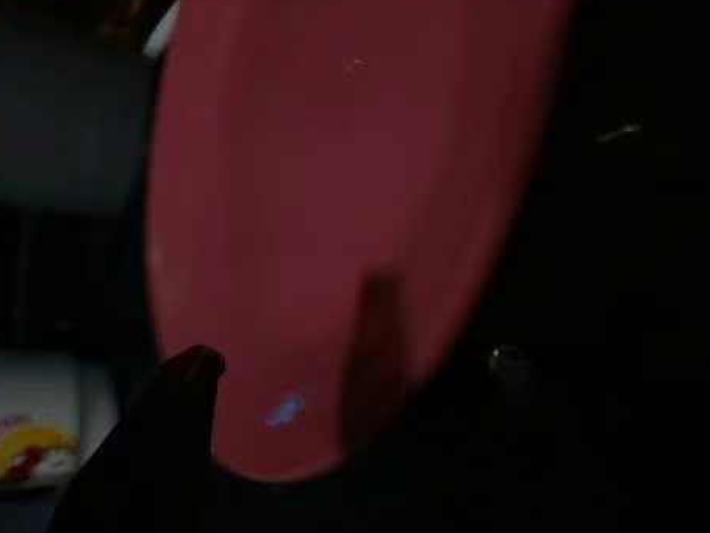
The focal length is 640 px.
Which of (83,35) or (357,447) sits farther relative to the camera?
(83,35)

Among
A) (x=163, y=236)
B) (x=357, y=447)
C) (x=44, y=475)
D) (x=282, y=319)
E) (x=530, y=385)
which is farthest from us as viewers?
(x=44, y=475)

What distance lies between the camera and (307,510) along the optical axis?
0.180 m

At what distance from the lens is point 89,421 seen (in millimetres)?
367

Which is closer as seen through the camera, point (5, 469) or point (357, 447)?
point (357, 447)

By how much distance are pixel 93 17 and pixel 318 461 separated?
0.381 m

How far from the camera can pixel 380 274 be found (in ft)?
0.525

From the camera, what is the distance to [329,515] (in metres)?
0.172

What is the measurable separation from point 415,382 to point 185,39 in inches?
8.08

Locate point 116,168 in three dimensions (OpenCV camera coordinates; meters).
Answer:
(-0.142, -0.058, 0.373)

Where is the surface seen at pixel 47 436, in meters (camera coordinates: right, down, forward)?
(-0.177, 0.098, 0.354)

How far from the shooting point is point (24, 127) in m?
0.344

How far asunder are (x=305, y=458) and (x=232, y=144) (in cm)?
15.0

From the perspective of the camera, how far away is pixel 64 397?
0.363m

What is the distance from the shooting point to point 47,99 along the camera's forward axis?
0.349 metres

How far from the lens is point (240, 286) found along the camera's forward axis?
0.236m

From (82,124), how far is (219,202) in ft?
0.501
